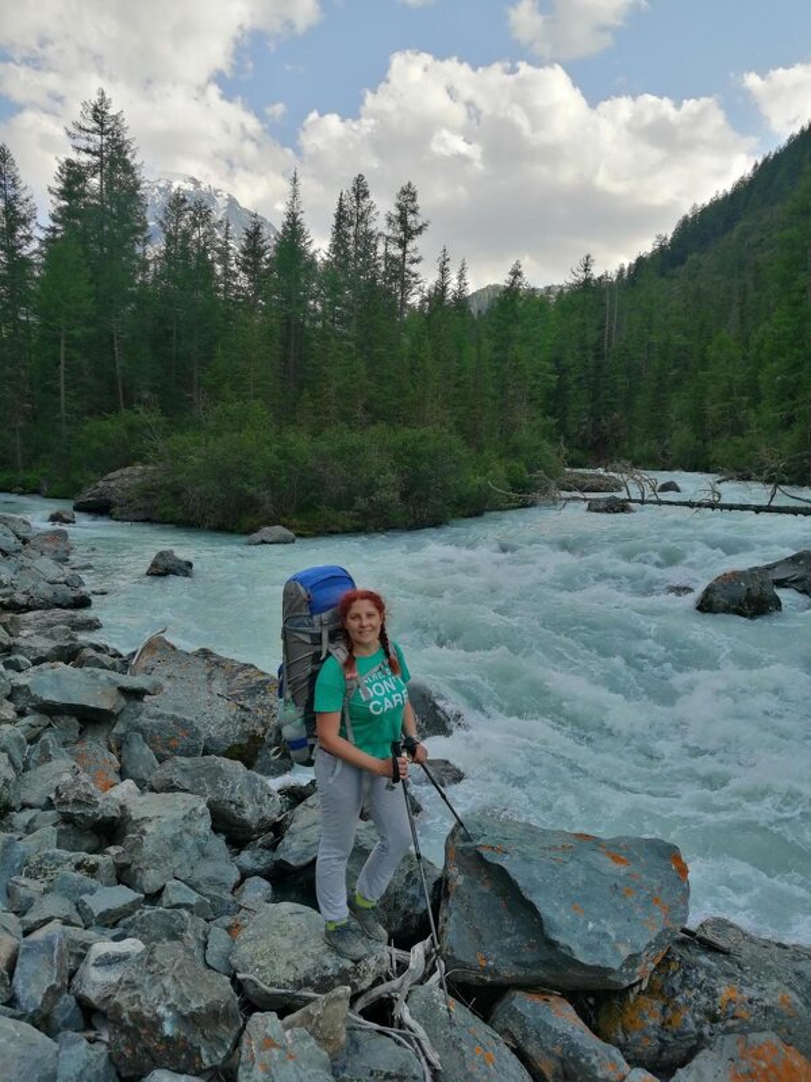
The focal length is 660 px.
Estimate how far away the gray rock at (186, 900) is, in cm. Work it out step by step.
Opposite edges: (159, 897), (213, 914)
Physical size ~ 32.8 cm
Apparent size = sqrt((213 - 159)**2 + (914 - 897)**2) = 57 px
Depth = focal length * physical size / apparent size = 660 * 32.8 / 57 = 379.8 cm
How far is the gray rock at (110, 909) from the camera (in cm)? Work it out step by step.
Opposite edges: (84, 925), (142, 895)
Physical size ~ 35.0 cm
Apparent size = sqrt((142 - 84)**2 + (925 - 895)**2) = 65 px
Depth = focal length * physical size / apparent size = 660 * 35.0 / 65 = 355.4 cm
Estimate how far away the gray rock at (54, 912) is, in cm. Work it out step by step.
Opposite edges: (20, 921), (77, 912)
Physical size ~ 29.4 cm
Apparent size = sqrt((77 - 20)**2 + (921 - 912)**2) = 58 px
Depth = focal length * physical size / apparent size = 660 * 29.4 / 58 = 334.6 cm
